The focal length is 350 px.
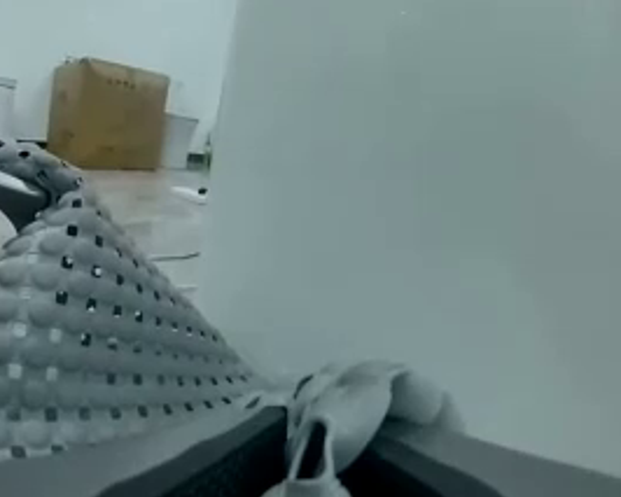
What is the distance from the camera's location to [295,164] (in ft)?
1.313

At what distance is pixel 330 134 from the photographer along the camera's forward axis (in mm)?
368

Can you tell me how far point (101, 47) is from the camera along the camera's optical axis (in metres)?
2.273

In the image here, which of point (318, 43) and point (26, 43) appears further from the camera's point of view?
point (26, 43)

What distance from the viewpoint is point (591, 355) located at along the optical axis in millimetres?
241

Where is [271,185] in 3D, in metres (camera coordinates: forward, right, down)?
(0.425, -0.047, -0.077)

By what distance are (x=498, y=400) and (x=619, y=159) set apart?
231mm

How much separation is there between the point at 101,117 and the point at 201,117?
142.7 centimetres

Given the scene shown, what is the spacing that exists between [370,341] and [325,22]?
356 mm

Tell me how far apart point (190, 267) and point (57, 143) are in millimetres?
1913

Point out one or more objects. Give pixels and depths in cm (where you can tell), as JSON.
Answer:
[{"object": "mat", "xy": [68, 320]}, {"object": "cardboard box", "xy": [108, 113], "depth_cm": 178.3}]

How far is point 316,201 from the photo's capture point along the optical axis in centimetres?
38.8

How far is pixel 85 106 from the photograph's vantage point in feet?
5.494

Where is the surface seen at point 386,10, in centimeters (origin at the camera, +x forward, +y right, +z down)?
(31.1, 7.6, -24.0)

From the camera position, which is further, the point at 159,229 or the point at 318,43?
the point at 159,229

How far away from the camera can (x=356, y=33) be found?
1.098ft

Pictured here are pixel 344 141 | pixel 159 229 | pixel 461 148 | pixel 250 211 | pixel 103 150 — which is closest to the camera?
pixel 461 148

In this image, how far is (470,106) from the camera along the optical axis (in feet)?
0.920
